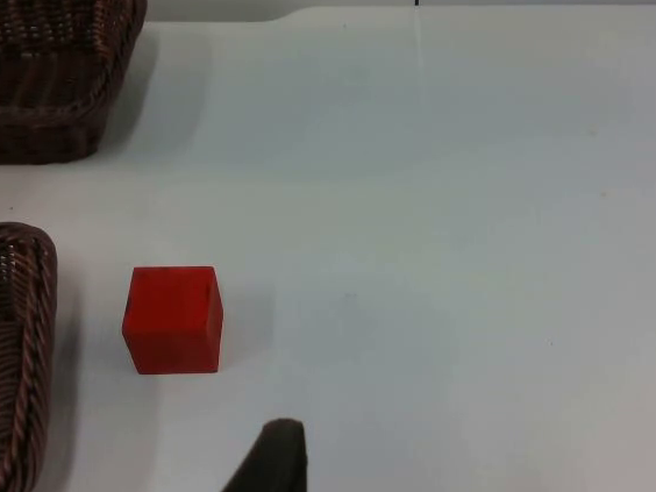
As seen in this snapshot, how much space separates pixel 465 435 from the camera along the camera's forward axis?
1.337ft

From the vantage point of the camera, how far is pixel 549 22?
70.2 centimetres

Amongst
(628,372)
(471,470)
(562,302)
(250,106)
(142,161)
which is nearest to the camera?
(471,470)

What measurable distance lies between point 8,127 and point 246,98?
0.646 feet

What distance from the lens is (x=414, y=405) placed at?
421 mm

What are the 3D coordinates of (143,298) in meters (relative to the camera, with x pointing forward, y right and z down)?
(0.414, -0.107, 0.031)

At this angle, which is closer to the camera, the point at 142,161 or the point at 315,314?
the point at 315,314

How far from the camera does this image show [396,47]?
68.0 cm

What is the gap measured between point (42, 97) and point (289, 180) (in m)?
0.228

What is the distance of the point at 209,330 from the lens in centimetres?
41.3

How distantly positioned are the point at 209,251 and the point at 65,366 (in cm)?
12.4

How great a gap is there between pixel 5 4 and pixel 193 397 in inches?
16.47

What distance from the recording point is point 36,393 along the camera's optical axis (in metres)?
0.361

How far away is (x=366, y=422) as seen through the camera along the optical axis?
0.414 meters

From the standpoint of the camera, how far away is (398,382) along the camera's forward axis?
17.03 inches

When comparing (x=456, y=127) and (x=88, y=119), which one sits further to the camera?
(x=456, y=127)

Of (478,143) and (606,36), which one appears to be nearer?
(478,143)

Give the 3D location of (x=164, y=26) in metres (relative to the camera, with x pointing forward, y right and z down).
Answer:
(0.711, -0.160, -0.215)

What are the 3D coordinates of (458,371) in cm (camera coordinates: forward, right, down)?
(43.7, 8.1, 7.8)

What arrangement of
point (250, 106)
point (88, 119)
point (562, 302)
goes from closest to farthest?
point (562, 302) → point (88, 119) → point (250, 106)

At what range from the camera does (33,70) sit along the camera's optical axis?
0.638 metres

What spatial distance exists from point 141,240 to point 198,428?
0.538 feet

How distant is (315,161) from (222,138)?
8.3 centimetres
